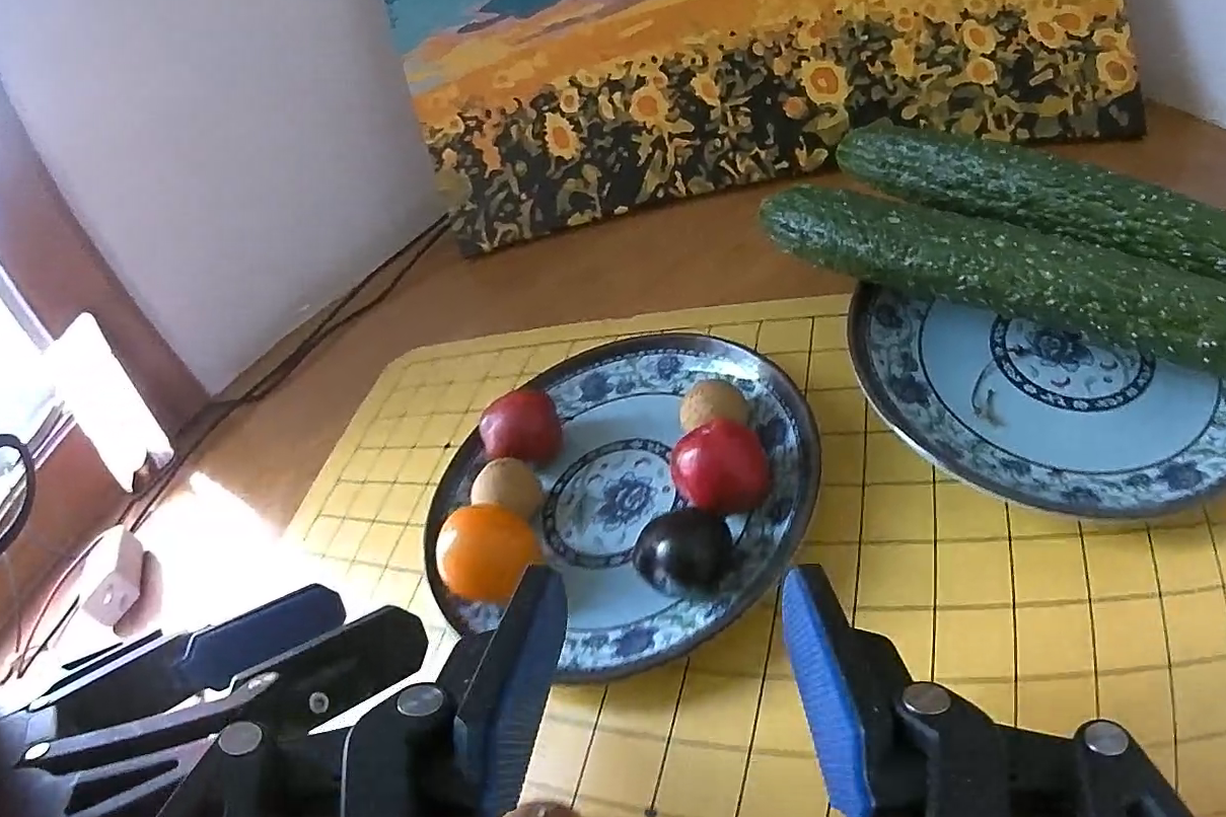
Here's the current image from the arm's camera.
The red fruit at (718, 464) has a width of three centimetres.
The real-world distance between the tan fruit at (713, 400) and the red fruit at (718, 464) is approximately three centimetres.
